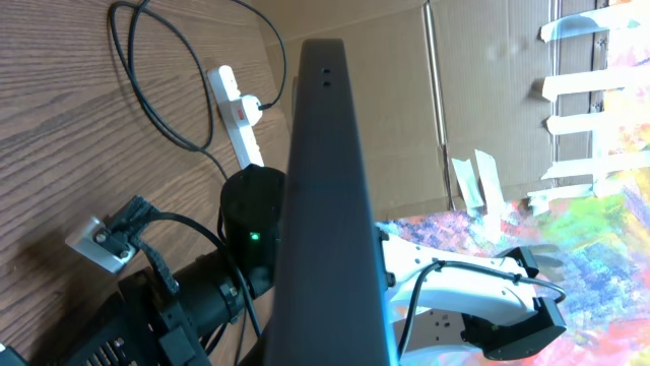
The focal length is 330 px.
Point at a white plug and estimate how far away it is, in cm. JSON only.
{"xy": [238, 107], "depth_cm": 55.7}
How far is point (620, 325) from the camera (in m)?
1.174
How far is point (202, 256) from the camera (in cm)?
28.4
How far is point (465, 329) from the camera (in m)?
0.425
